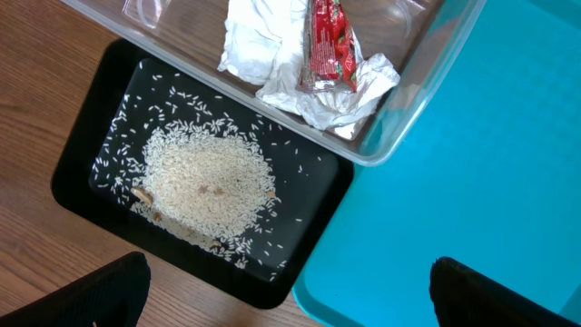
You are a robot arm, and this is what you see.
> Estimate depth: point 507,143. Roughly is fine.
Approximately 31 centimetres.
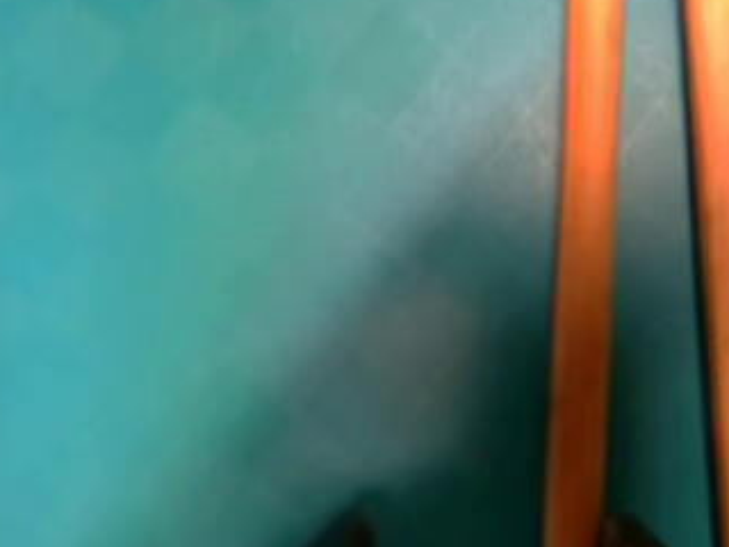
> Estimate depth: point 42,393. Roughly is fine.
Approximately 11 centimetres.
